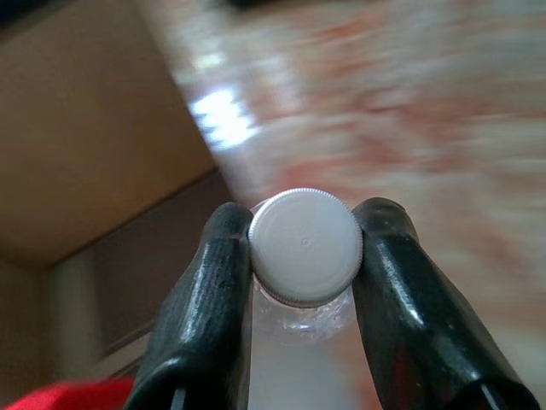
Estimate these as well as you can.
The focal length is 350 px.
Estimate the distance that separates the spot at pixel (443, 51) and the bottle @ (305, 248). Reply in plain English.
Somewhere around 0.349 m.
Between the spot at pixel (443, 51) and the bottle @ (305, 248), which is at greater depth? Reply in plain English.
The spot at pixel (443, 51) is further away.
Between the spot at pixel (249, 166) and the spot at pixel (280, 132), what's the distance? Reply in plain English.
Close to 0.049 m.
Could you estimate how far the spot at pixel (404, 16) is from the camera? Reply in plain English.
Estimated at 0.391 m.
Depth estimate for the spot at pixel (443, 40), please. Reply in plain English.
That's 0.354 m.
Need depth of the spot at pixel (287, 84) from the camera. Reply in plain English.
The camera is 0.388 m from the spot at pixel (287, 84).
